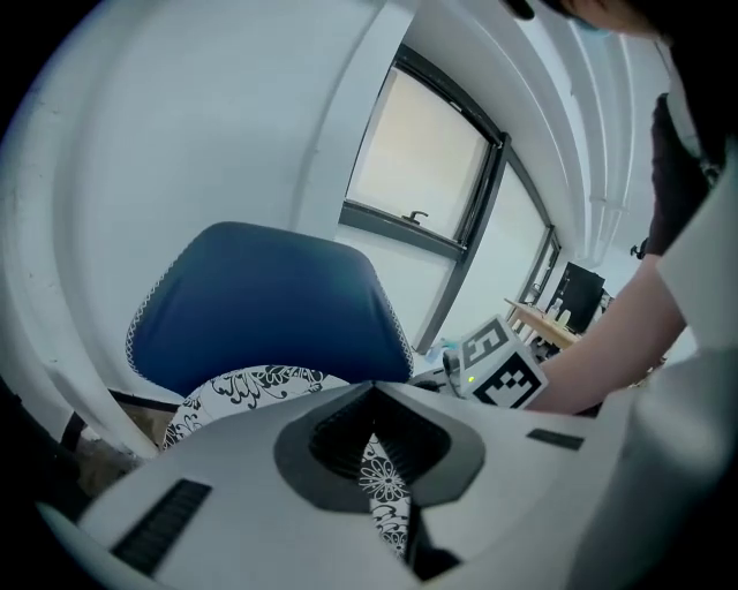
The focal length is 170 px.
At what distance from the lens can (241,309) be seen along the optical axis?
0.211m

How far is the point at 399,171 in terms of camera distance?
71.7 cm

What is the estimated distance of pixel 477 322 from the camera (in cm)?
164.8

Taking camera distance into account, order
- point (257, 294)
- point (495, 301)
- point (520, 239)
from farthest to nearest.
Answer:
point (495, 301), point (520, 239), point (257, 294)

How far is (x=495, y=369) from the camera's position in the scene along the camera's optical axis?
0.391 feet

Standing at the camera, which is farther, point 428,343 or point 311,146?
point 428,343

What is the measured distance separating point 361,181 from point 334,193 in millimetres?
416

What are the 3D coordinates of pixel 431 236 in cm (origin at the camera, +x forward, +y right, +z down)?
(88.0, 33.2, -31.5)

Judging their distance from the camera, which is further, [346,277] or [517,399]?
[346,277]

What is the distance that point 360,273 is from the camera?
0.281m

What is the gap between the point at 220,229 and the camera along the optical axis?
20.1 cm

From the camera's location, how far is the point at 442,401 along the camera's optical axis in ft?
0.247

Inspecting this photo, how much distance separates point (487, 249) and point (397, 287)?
33.04 inches

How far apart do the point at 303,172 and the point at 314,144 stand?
2.62 inches

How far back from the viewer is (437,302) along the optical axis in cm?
120.6

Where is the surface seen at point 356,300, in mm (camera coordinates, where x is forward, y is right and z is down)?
(278, -21, 8)

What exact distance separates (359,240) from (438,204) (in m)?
0.521

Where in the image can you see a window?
(432, 163)

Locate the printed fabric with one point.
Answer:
[386, 508]
